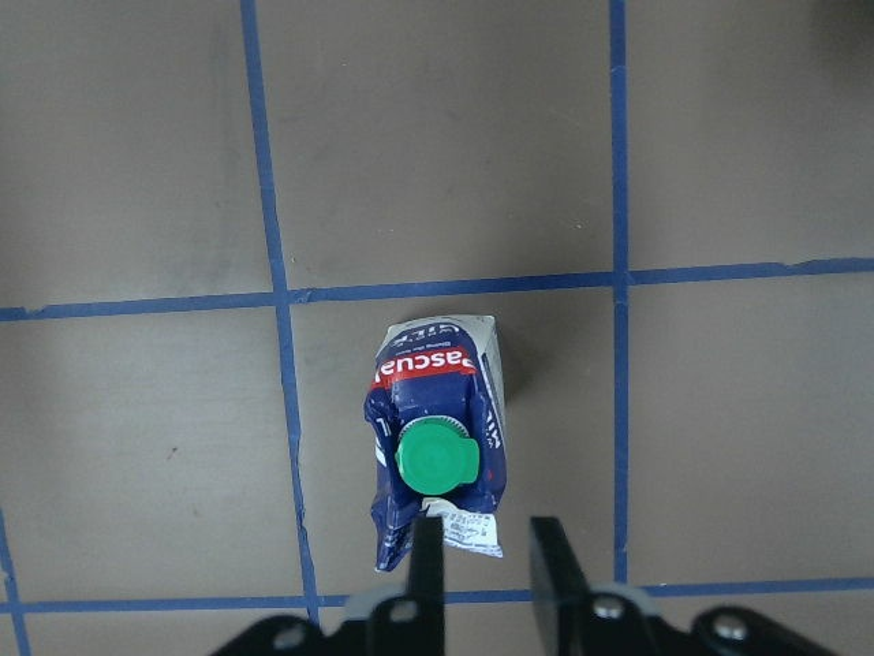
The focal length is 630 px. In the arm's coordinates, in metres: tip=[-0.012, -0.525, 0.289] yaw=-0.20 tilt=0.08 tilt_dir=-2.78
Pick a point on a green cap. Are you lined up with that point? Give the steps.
Green cap: at (439, 458)
Spot straight below the gripper: (486, 432)
Error right in the picture ≈ -0.019 m
Error up in the picture ≈ -0.010 m
Picture right, in the arm's axes = (cos(yaw), sin(yaw)) = (cos(-0.20), sin(-0.20)) = (0.980, -0.199)
Picture up, in the arm's axes = (-sin(yaw), cos(yaw)) = (0.199, 0.980)
Move = error right * picture right + error up * picture up = -0.019 * (0.980, -0.199) + (-0.010) * (0.199, 0.980) = (-0.021, -0.006) m
Goal = tip + move = (-0.012, -0.525) + (-0.021, -0.006) = (-0.033, -0.531) m
Distance to move = sqrt((-0.021)^2 + (-0.006)^2) = 0.022 m
Lined up (within 0.02 m)? 0.022 >= 0.02, so no
